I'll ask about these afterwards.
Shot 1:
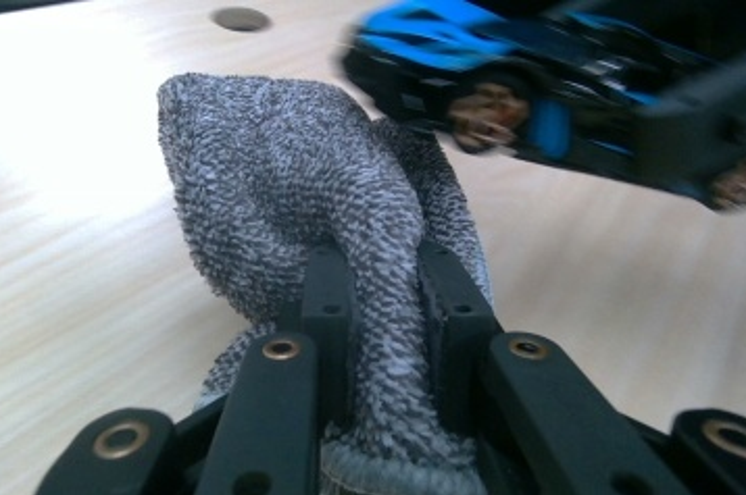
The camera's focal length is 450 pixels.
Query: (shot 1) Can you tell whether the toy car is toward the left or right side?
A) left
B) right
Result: B
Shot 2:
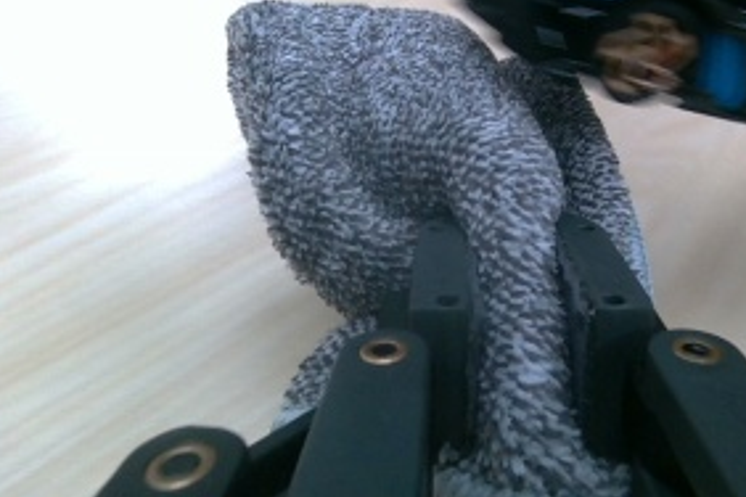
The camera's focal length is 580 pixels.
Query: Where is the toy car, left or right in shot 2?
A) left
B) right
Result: B
